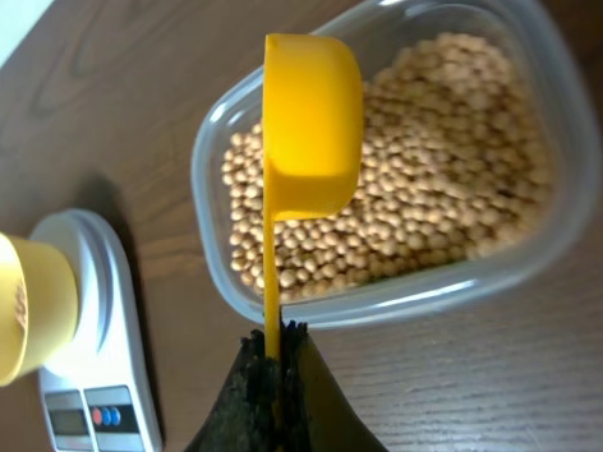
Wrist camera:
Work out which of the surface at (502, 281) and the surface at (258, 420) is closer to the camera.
the surface at (258, 420)
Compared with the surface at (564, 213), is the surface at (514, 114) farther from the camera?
yes
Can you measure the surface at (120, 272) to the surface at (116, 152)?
about 0.115 metres
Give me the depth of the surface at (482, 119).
about 0.172 metres
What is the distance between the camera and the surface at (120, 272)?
about 0.329 metres
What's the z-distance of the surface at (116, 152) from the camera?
about 0.367 metres
